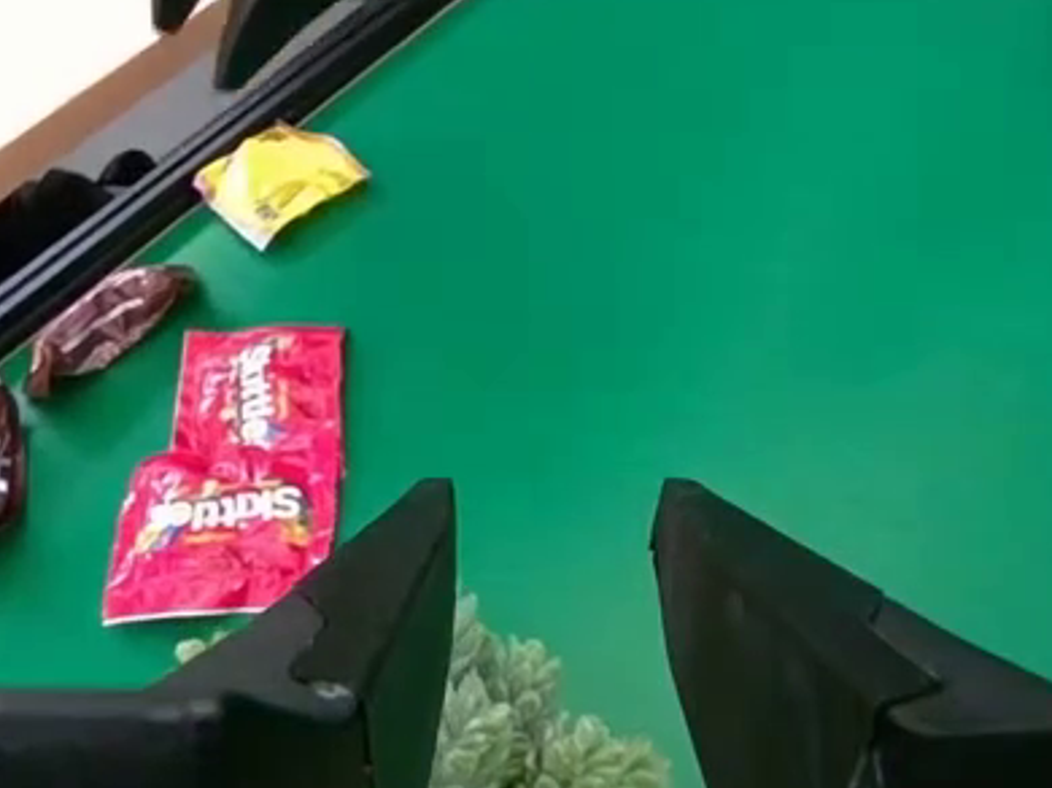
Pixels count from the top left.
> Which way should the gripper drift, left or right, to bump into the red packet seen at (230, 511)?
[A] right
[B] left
B
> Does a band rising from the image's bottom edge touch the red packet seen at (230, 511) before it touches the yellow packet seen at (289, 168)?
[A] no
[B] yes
B
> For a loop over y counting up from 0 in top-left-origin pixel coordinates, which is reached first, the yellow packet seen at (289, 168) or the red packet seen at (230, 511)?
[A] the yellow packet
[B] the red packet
A
